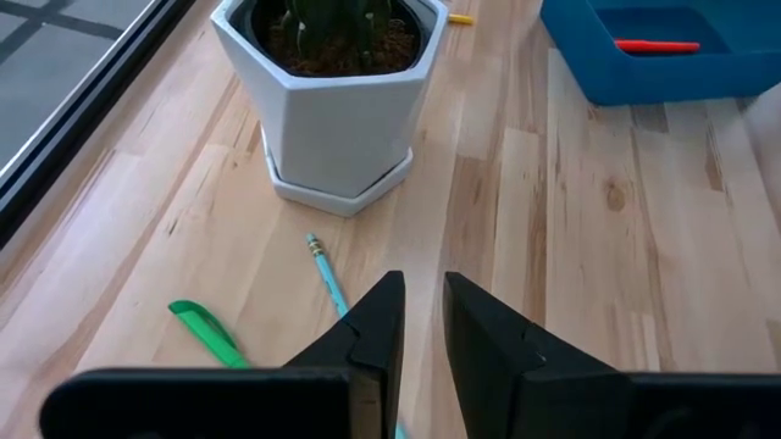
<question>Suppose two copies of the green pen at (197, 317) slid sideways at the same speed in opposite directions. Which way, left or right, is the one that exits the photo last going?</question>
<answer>Right</answer>
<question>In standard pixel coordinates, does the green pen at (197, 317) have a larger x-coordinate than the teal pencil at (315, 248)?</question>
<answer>No</answer>
